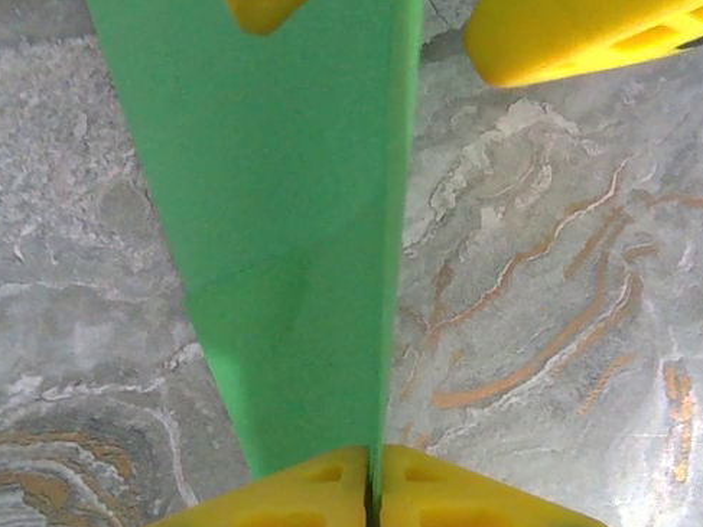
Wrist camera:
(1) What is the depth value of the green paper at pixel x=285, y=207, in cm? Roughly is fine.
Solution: approximately 12 centimeters
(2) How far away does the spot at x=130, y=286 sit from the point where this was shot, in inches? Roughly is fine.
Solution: approximately 5 inches
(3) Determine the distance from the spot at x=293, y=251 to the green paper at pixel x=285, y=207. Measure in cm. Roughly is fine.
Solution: approximately 1 centimeter
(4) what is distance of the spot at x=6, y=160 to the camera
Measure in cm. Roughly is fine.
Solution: approximately 12 centimeters
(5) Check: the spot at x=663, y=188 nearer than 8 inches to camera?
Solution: yes
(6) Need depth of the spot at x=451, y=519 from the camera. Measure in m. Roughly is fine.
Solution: approximately 0.07 meters
